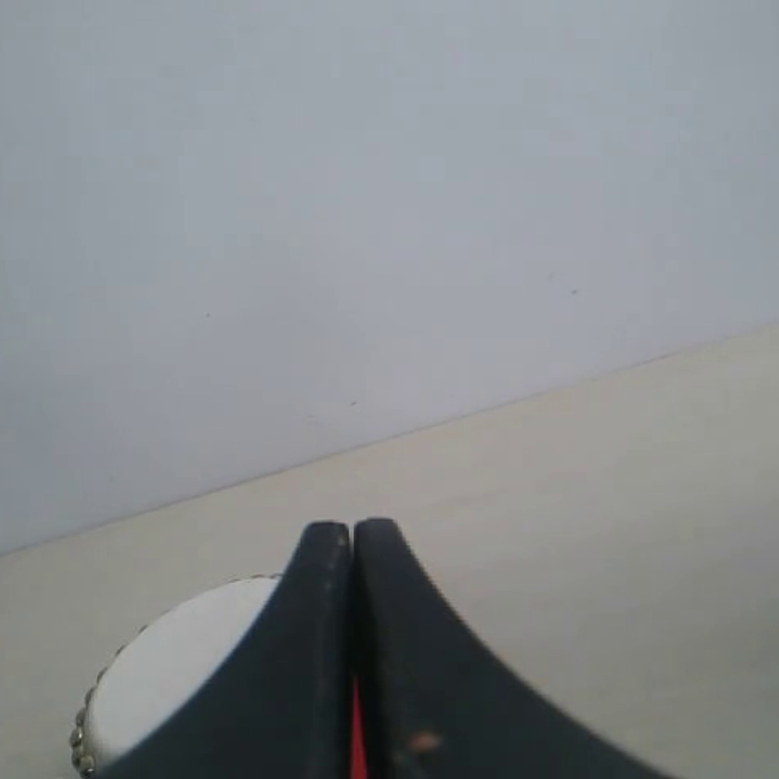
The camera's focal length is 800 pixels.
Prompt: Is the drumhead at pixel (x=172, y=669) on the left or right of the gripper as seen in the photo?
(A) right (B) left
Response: B

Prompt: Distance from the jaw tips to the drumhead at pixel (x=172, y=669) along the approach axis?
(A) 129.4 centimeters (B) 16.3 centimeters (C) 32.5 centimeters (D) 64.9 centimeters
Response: B

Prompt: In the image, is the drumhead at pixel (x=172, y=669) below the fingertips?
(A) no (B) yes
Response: B

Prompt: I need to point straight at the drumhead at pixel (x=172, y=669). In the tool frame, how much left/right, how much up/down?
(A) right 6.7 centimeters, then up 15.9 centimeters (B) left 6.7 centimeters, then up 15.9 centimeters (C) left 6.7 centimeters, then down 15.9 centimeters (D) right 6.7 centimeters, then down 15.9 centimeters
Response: C

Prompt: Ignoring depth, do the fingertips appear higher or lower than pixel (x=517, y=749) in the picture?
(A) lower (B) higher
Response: B

